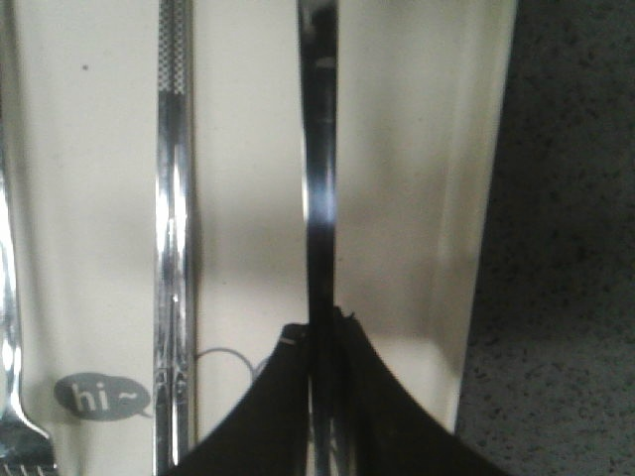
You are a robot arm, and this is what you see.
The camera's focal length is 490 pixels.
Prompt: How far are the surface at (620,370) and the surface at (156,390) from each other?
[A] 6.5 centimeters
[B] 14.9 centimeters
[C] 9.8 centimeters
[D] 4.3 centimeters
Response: B

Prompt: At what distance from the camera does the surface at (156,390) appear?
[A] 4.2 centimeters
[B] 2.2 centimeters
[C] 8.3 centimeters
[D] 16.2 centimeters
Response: D

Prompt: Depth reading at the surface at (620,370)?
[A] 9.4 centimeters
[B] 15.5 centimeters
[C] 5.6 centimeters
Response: B

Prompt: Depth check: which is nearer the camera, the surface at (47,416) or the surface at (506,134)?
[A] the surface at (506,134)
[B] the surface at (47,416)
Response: A

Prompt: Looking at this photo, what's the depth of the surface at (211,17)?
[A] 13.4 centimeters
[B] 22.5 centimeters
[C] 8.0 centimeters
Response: A

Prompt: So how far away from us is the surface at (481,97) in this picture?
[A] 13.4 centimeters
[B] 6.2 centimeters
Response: A

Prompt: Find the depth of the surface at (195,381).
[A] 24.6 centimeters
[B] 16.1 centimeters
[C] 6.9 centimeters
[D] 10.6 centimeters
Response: B

